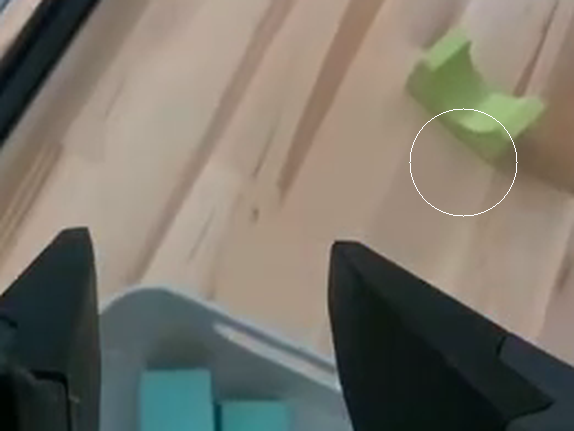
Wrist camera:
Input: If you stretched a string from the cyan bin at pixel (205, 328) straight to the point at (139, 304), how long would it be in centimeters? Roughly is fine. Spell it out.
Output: three centimetres
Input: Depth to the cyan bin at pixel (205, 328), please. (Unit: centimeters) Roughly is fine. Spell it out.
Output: twenty-eight centimetres
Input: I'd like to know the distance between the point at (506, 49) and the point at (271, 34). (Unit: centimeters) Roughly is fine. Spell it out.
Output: thirteen centimetres
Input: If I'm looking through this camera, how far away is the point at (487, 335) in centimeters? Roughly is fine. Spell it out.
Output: eight centimetres
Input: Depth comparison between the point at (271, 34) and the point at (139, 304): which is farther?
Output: the point at (271, 34)
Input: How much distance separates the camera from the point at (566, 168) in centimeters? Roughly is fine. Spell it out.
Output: thirty-nine centimetres
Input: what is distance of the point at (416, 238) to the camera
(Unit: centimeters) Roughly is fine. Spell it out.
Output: thirty-seven centimetres
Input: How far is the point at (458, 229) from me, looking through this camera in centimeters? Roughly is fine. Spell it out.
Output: thirty-seven centimetres
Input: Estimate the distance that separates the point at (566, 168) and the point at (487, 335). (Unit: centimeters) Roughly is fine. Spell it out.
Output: thirty-four centimetres
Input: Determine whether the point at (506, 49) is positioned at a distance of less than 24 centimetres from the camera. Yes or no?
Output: no
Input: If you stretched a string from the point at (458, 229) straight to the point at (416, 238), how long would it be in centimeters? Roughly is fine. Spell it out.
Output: two centimetres
